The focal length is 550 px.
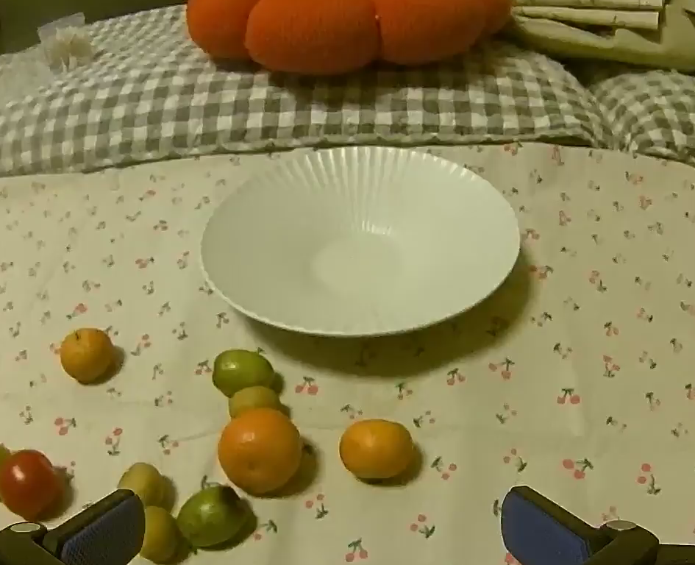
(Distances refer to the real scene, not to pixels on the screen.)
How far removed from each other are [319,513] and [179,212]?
0.304 meters

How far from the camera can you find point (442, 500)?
254 millimetres

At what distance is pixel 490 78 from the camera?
1.764 ft

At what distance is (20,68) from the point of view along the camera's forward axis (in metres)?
0.816

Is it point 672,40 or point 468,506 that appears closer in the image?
point 468,506

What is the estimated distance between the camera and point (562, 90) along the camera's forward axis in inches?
21.09

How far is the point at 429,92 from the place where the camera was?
1.715 feet

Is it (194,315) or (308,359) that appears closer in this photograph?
(308,359)

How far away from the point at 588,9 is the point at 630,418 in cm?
53.3

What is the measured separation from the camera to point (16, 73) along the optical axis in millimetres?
795

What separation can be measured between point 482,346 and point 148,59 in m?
0.534

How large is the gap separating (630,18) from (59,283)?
674mm

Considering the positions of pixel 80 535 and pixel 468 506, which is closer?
pixel 80 535

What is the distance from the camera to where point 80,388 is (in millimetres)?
326

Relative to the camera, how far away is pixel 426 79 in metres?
0.534

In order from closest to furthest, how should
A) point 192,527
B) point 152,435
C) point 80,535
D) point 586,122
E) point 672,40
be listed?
1. point 80,535
2. point 192,527
3. point 152,435
4. point 586,122
5. point 672,40

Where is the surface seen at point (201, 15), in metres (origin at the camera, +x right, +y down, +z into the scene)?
(-0.149, -0.289, 0.522)

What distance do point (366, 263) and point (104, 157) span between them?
0.333 meters

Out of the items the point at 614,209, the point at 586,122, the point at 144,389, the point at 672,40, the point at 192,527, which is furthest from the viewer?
the point at 672,40

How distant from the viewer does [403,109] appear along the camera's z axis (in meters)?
0.514

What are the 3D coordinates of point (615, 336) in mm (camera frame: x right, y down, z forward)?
(176, 30, 328)

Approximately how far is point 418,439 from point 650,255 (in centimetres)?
25.0

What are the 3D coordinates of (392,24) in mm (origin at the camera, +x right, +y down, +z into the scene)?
(44, -247, 481)
